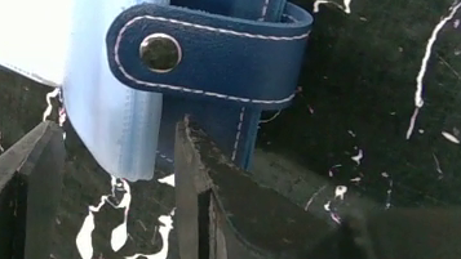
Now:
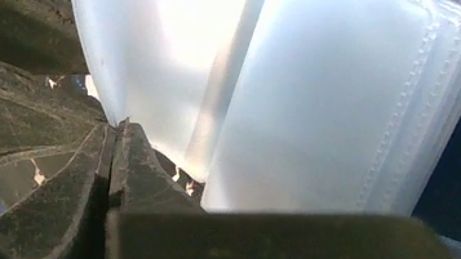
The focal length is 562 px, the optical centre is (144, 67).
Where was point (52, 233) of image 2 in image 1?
on the gripper
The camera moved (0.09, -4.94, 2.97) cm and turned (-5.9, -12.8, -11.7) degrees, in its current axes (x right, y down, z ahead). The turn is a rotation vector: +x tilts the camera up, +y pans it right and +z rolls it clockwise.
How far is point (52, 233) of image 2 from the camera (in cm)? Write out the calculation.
In image 1: it moves with the camera, so can't triangulate
Depth by eye ≈ 7.4 cm
